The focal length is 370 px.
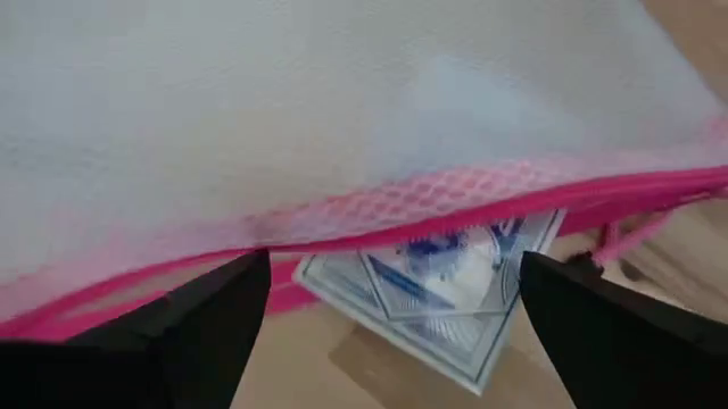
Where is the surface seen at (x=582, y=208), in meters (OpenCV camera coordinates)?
(0.085, 0.002, 0.141)

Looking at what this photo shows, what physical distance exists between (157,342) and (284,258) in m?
0.08

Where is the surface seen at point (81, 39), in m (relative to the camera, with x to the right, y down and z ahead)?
(-0.111, -0.065, 0.145)

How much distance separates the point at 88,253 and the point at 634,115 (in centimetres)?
22.3

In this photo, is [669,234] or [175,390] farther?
[669,234]

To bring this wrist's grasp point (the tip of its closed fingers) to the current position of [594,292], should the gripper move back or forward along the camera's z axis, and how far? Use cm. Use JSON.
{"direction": "back", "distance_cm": 3.2}

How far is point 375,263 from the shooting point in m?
0.13

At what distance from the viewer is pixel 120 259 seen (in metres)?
0.14

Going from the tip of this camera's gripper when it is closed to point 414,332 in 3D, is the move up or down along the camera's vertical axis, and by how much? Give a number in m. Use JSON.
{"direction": "down", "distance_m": 0.027}

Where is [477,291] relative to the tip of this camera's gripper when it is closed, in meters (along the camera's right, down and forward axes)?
(0.031, 0.013, 0.022)

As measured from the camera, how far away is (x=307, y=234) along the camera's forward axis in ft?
0.45

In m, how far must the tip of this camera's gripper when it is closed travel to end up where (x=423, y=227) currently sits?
0.03

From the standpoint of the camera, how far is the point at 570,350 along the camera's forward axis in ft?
0.28

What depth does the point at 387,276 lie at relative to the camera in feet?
0.43

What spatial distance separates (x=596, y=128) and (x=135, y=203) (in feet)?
0.61

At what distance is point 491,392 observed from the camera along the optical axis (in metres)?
0.13

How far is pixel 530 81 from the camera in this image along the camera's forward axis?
15.3cm

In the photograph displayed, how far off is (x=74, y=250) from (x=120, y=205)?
0.073ft

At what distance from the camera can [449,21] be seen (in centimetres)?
15.9

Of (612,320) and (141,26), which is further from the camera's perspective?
(141,26)

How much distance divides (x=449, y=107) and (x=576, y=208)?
0.06m

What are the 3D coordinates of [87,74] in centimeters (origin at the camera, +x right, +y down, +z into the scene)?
(-10.9, -5.1, 14.5)

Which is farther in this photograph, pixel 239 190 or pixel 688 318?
pixel 239 190

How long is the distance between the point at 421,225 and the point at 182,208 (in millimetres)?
90

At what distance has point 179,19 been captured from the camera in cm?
15.0
